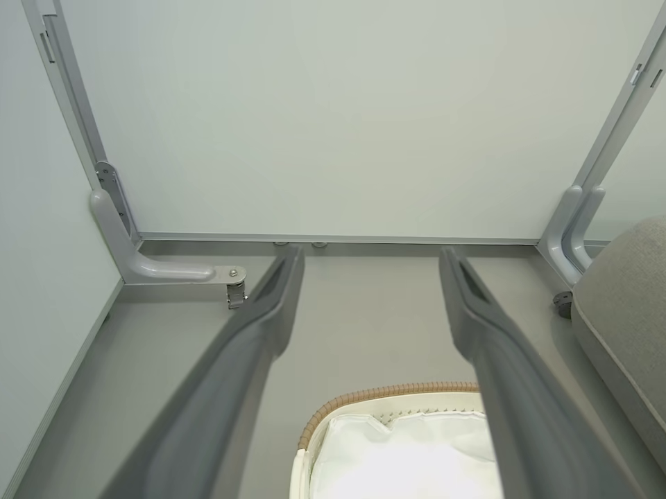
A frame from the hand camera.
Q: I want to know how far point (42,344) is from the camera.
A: 44.1 cm
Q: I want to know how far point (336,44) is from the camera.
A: 52.4 cm
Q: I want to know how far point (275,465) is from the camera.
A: 49.3 cm
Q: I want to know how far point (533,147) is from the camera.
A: 65.7 cm
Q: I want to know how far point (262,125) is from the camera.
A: 60.2 cm
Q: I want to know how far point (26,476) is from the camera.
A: 46.8 cm
